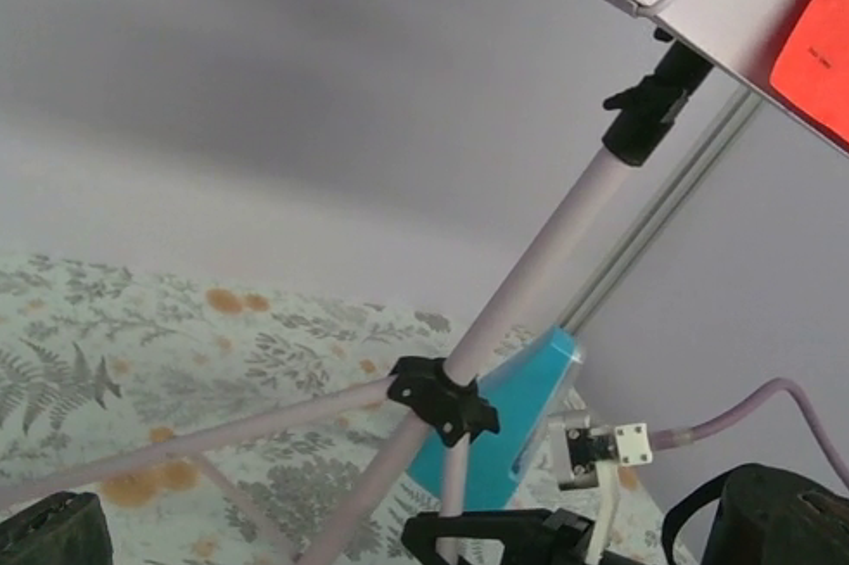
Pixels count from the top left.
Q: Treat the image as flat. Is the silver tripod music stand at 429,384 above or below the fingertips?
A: Above
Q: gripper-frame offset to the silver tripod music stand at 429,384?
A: Left 3 mm; down 175 mm; forward 289 mm
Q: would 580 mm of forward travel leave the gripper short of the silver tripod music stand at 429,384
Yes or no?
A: No
